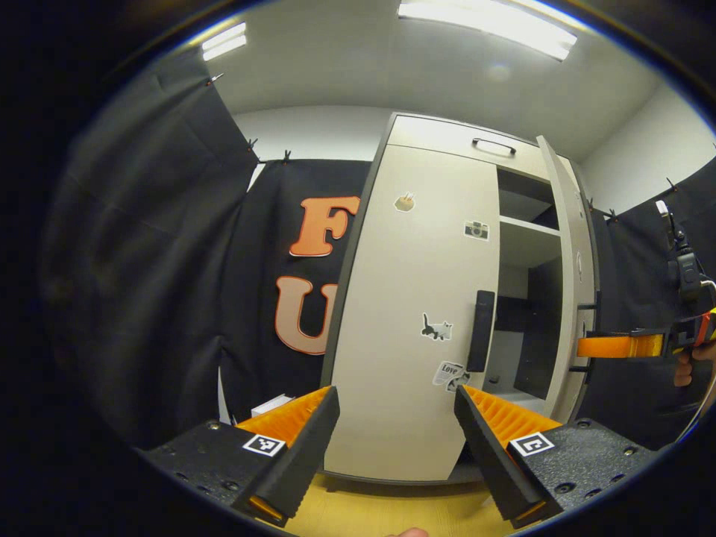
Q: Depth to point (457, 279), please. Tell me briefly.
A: 381 mm, roughly.
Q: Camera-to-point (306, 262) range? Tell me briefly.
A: Maybe 962 mm.
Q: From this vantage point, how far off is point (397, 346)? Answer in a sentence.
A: Its depth is about 363 mm.
